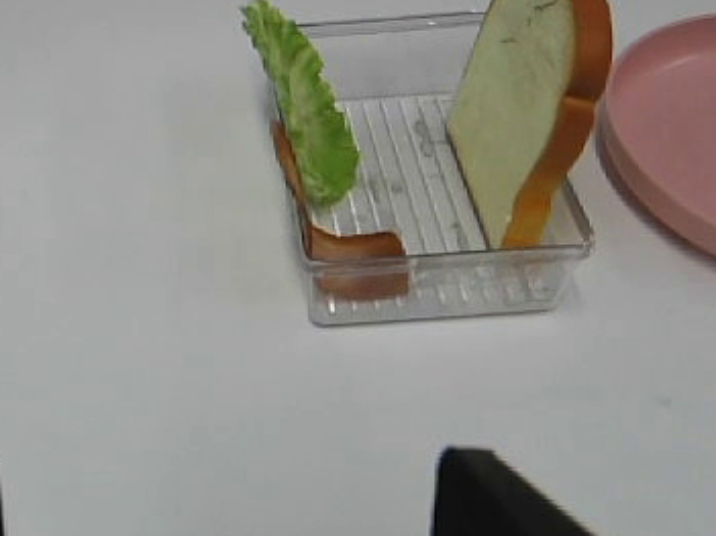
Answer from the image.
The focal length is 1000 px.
With respect to the fingertips, the lettuce leaf shows up on the right side of the frame.
The photo shows the bread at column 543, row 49, relative to the lettuce leaf, on the right.
